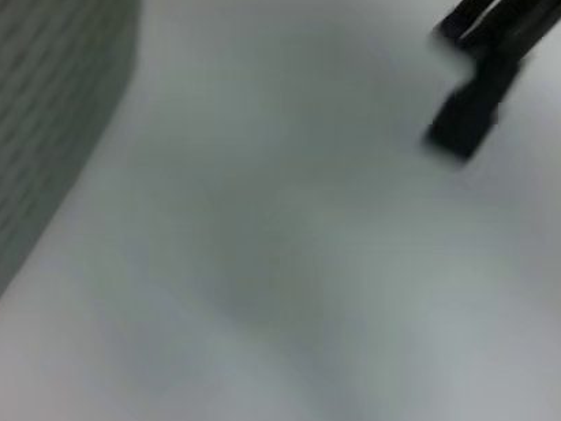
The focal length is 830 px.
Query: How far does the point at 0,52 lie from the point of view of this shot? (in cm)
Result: Its depth is about 17.2 cm.
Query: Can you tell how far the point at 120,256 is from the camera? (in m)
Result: Roughly 0.273 m.
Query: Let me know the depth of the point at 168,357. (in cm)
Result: I'd say 26.2 cm.
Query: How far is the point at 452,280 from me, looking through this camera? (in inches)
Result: The depth is 11.6 in.
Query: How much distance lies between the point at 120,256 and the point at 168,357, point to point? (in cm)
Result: I get 3.8 cm.
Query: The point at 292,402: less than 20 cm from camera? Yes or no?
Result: No
